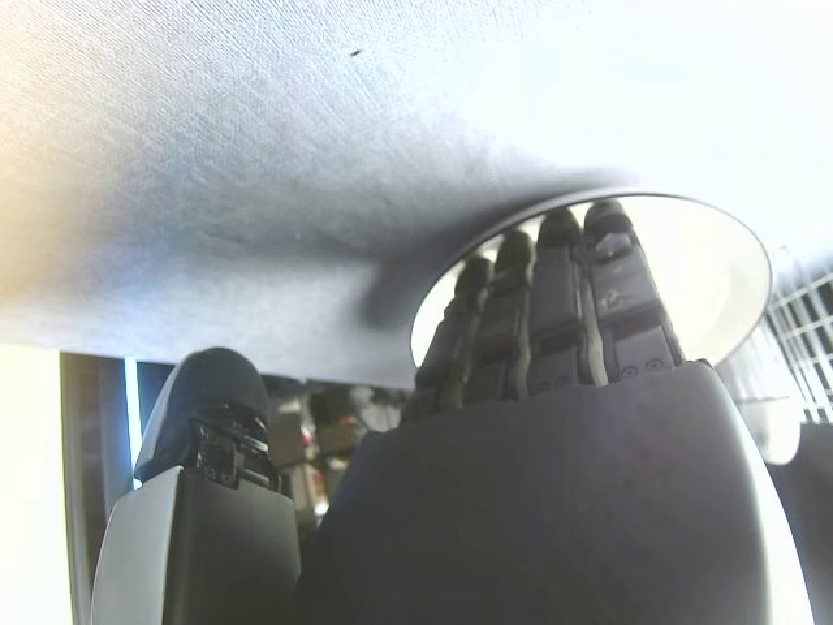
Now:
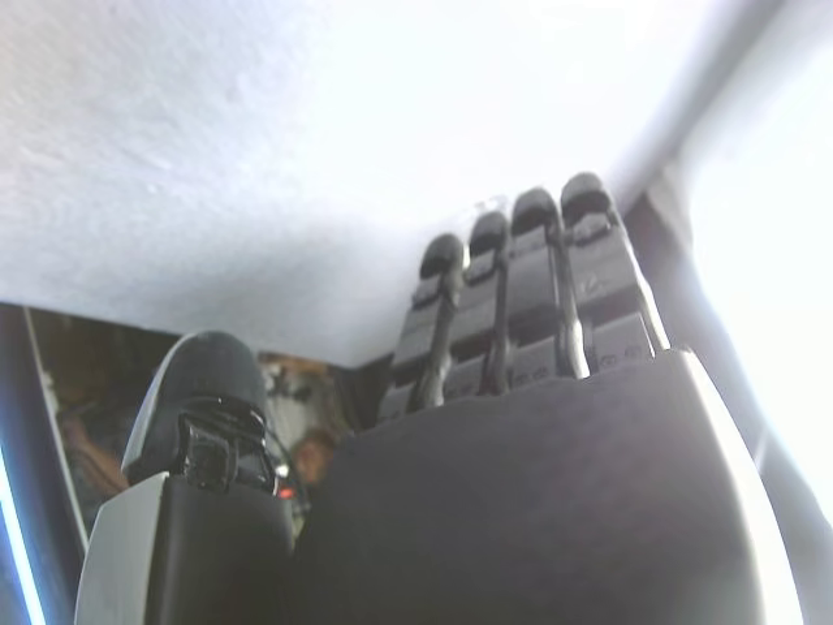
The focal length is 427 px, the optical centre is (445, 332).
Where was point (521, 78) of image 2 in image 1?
out of view
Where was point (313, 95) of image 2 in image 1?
[578, 167]
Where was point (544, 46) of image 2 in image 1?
out of view
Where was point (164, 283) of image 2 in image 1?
[327, 346]
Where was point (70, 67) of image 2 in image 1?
[278, 138]
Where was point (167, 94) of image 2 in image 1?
[394, 171]
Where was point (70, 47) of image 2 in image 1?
[283, 111]
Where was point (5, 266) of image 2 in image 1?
[169, 335]
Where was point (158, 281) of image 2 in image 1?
[320, 344]
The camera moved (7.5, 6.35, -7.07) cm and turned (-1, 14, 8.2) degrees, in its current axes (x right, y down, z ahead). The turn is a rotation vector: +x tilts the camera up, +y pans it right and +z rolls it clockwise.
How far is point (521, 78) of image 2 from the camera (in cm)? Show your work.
Match in image 1: out of view, so can't triangulate
Depth by eye ≈ 30.7 cm
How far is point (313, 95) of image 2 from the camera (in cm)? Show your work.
Match in image 1: (578, 167)
Lens distortion: small
Without the rotation = (578, 167) rotated by (1, -14, -8.2) degrees = (446, 155)
Disparity in x = 446 - 313 = 133 px
Pixels from centre = 446 - 445 = 1 px
Depth = (focal length · move right - pixels from centre · move ahead) / disparity = (427 · 7.5 - 1 · (-7.07)) / 133 = (3202.5 - (-7.07)) / 133 = 3209.57 / 133 = 24.1 cm
